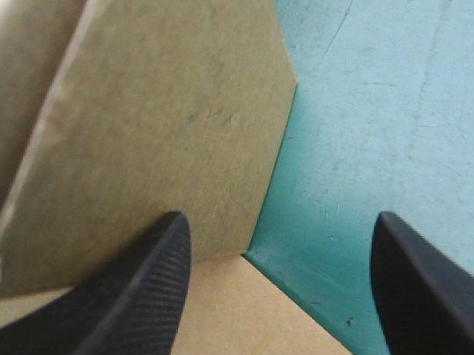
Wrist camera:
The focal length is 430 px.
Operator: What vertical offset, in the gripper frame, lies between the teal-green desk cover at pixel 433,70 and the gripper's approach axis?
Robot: 17 millimeters up
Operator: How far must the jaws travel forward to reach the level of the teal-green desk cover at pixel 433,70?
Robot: approx. 139 millimeters
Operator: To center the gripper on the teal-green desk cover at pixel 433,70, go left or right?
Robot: right
